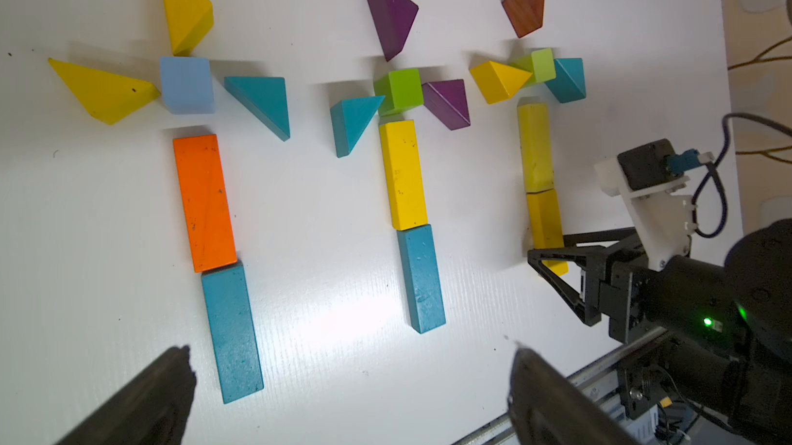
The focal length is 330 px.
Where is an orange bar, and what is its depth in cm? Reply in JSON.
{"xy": [194, 150], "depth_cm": 22.9}
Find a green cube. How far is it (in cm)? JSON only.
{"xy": [398, 86], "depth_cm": 27.0}
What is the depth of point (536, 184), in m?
0.351
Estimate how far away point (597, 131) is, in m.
0.402
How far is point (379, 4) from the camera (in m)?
0.278
